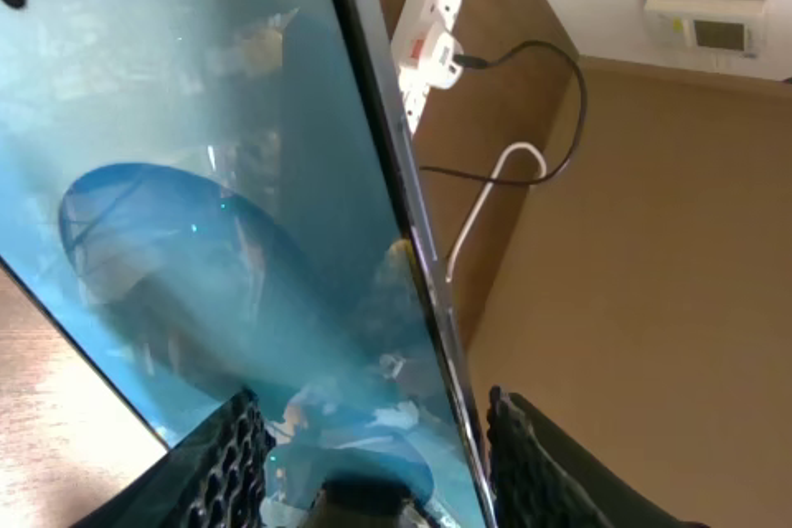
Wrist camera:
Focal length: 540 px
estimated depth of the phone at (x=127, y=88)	7 cm
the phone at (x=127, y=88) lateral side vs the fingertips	left
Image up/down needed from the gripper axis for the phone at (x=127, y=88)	up
